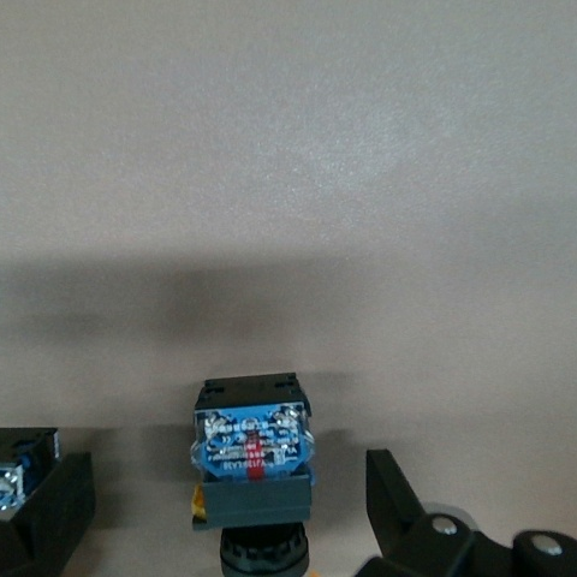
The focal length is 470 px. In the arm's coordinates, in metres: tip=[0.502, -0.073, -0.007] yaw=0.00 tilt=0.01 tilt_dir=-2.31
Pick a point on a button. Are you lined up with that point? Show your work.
Button: pixel (250, 463)
Spot straight below the gripper: (229, 459)
Error right in the image ≈ 0.008 m
Error up in the image ≈ 0.010 m
Image right, in the arm's axes = (cos(yaw), sin(yaw)) = (cos(0.00), sin(0.00)) = (1.000, 0.000)
Image up, in the arm's axes = (-sin(yaw), cos(yaw)) = (0.000, 1.000)
Move = error right × image right + error up × image up = 0.008 × (1.000, 0.000) + 0.010 × (0.000, 1.000) = (0.008, 0.010) m
New position = tip + move = (0.502, -0.073) + (0.008, 0.010) = (0.510, -0.063) m
Distance to move = √(0.008² + 0.010²) = 0.013 m
Lined up (within 0.02 m)? 0.013 < 0.02, so yes
